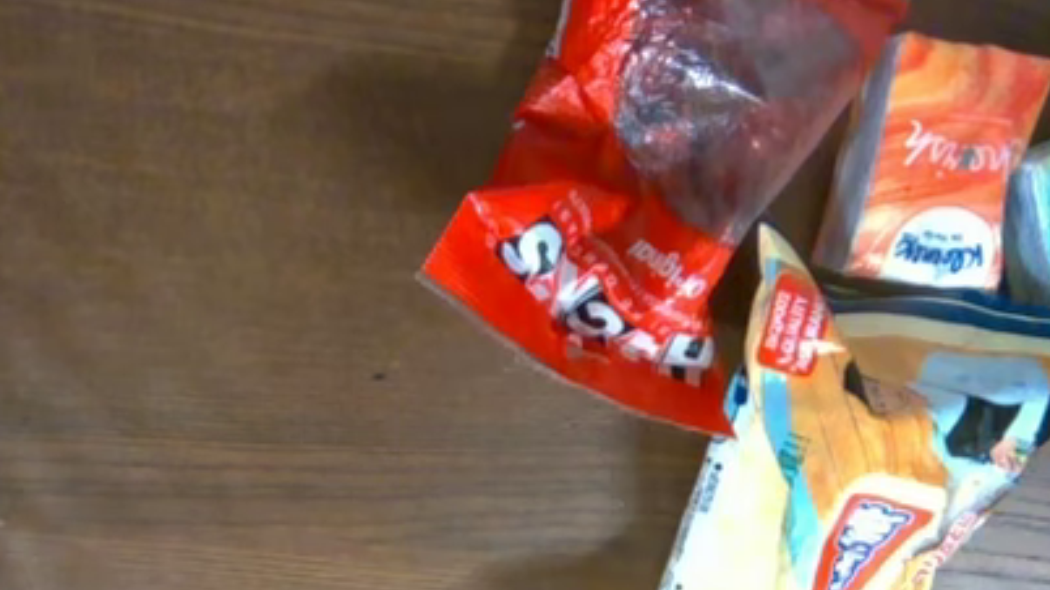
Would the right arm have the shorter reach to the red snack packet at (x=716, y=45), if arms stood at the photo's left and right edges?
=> yes
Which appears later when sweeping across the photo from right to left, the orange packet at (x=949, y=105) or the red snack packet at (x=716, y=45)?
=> the red snack packet
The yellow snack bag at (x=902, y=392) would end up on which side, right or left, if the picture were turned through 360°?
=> right
